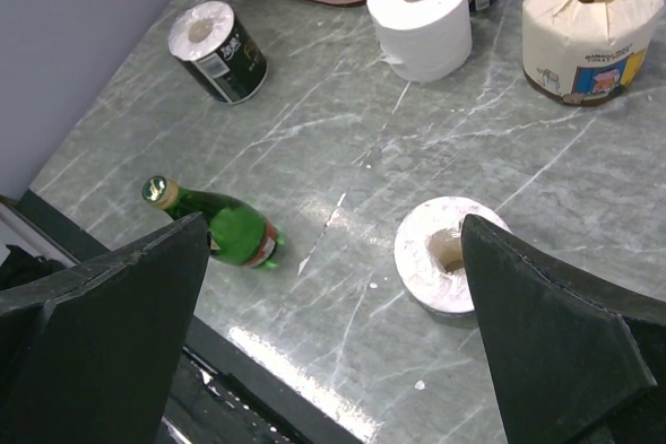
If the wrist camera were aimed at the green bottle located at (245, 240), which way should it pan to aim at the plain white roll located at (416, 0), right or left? right
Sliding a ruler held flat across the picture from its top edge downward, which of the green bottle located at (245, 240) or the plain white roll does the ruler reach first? the plain white roll
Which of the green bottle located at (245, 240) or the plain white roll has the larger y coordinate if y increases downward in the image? the green bottle
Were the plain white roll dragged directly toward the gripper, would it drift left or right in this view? left
